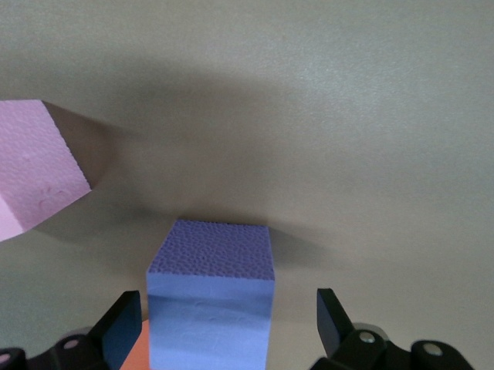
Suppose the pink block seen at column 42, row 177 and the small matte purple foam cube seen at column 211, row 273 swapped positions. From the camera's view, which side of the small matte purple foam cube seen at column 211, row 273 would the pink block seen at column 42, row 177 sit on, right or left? right
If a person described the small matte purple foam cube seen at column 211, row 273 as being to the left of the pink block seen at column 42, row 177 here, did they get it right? no
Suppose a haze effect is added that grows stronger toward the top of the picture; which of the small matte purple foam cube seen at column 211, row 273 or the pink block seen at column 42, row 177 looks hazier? the pink block
